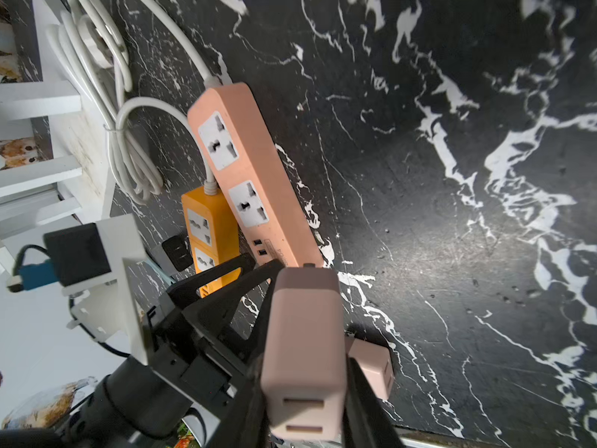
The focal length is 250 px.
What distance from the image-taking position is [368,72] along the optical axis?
14.2 centimetres

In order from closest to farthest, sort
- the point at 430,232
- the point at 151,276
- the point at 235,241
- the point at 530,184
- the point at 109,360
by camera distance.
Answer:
the point at 530,184 → the point at 430,232 → the point at 235,241 → the point at 151,276 → the point at 109,360

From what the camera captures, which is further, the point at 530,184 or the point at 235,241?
the point at 235,241

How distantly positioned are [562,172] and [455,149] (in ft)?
0.15

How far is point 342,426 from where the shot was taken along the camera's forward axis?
0.252ft

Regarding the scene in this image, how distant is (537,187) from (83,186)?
634 mm

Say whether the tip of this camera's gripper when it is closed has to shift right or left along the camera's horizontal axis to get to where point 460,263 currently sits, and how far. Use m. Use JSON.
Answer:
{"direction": "right", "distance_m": 0.100}

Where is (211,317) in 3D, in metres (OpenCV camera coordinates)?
(-0.058, 0.059, 0.170)

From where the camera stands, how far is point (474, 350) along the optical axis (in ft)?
0.58

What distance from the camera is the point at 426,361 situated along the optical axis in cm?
20.6

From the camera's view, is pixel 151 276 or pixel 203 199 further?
pixel 151 276

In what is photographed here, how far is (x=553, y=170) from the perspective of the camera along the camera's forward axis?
0.374 ft

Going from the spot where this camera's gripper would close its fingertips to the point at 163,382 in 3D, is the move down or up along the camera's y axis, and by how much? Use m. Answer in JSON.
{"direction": "down", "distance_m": 0.043}

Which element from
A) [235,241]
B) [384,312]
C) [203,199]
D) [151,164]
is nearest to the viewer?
[384,312]

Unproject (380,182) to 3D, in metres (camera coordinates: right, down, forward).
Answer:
(0.054, -0.025, 0.165)

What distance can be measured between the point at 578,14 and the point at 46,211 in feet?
2.45

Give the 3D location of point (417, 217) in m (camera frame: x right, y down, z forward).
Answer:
(0.077, -0.004, 0.160)

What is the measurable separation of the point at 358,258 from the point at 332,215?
39 millimetres

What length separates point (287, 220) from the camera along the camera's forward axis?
0.657 feet

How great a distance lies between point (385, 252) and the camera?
18.5 centimetres

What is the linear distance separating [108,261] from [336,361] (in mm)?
155

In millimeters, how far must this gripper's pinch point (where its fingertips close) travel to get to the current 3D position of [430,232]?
114

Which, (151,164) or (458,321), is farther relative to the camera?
(151,164)

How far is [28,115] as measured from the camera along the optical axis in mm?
301

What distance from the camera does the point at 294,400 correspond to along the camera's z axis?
77 millimetres

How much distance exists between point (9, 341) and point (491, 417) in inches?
36.71

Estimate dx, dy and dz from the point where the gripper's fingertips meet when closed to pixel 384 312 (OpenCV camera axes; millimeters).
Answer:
(70, 18, 115)
